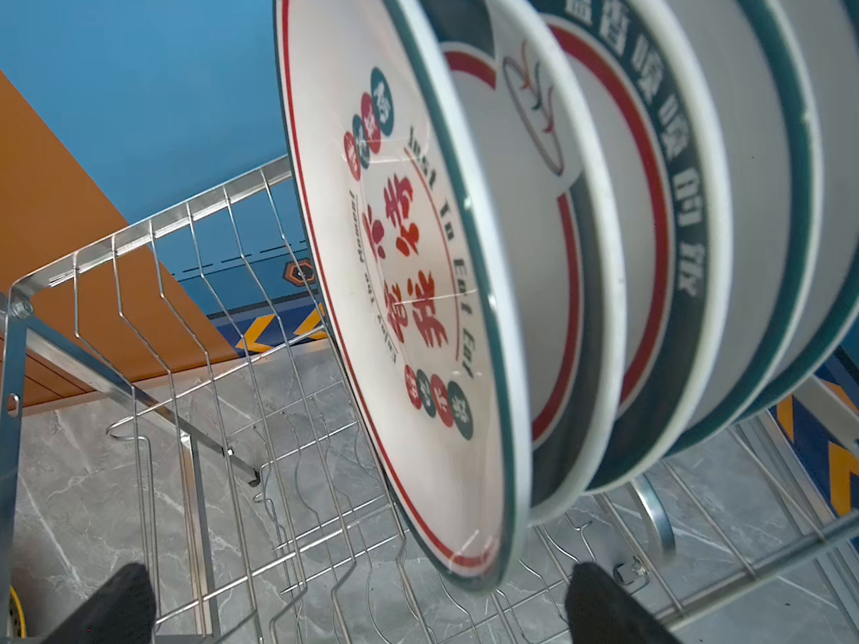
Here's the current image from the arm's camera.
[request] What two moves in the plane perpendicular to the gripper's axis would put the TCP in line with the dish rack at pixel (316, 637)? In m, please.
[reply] 0.051 meters left / 0.349 meters down
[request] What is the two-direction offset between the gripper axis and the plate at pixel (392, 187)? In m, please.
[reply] 0.007 meters right / 0.062 meters up
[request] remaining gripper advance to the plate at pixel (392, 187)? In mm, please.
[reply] 91 millimeters
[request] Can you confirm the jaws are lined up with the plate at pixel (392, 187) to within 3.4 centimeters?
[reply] No
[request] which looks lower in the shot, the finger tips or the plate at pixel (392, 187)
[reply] The finger tips
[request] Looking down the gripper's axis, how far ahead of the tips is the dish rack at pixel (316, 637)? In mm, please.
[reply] 202 millimeters
